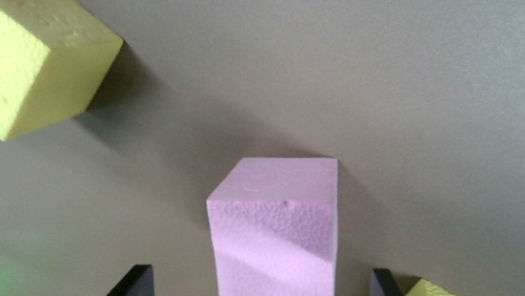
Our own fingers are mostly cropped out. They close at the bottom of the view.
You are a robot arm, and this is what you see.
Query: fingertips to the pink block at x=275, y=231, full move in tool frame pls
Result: 0.6 cm to the right, then 2.2 cm up, then 1.1 cm forward
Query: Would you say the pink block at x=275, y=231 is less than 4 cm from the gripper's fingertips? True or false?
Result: True
